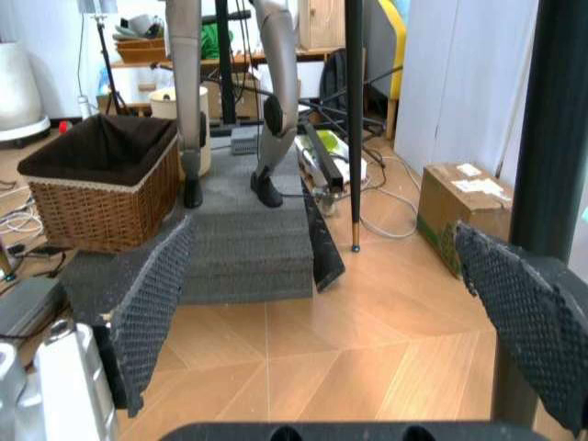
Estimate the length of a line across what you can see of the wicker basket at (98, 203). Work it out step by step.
Actual span ≈ 48.6 cm
Opposite edges: (98, 114), (98, 252)
Span in the image = 252 - 114 = 138 px
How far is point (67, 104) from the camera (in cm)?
240.1
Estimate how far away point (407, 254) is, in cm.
113.0
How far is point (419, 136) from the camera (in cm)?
161.7
